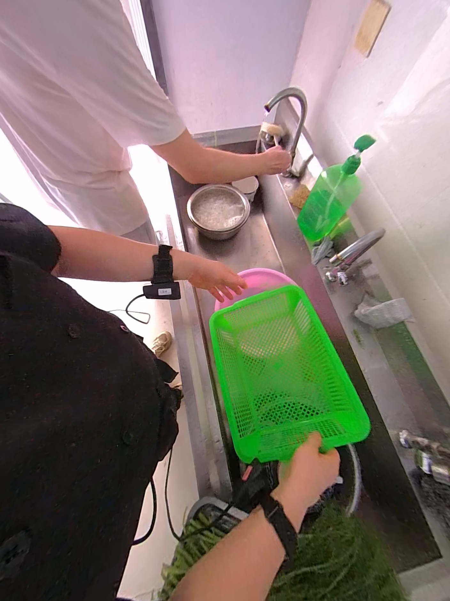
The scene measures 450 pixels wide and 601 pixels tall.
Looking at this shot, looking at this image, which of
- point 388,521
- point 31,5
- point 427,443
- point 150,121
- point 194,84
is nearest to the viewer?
point 31,5

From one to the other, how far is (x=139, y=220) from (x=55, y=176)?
0.244 m

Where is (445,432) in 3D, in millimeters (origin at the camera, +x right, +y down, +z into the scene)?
(498, 298, 454)

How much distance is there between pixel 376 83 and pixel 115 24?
0.768 meters

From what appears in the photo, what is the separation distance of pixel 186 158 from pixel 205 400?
59.9 cm

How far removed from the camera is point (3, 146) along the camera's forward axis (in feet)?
2.998

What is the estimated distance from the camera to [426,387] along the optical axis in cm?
47.4

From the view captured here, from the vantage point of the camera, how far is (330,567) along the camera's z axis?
1.174 feet

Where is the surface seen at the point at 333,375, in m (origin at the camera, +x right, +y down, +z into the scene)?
(0.259, 0.179, 0.478)

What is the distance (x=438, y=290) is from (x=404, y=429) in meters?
0.377

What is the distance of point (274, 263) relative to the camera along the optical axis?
89.7 centimetres

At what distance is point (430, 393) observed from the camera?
46.8 cm

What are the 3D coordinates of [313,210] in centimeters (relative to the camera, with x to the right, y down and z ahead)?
(27.9, -28.3, 63.1)

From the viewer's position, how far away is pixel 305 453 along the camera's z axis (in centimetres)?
36.9

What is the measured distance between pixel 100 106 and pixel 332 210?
579 mm

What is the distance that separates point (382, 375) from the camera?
52.9cm

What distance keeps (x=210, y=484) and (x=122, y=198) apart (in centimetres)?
77.1

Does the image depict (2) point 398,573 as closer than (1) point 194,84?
Yes

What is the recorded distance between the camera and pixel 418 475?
1.496 feet

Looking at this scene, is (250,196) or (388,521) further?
(250,196)

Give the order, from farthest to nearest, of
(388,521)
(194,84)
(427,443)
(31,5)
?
1. (194,84)
2. (388,521)
3. (427,443)
4. (31,5)

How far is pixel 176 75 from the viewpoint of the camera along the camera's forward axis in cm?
86.7

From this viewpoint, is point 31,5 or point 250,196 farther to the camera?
point 250,196
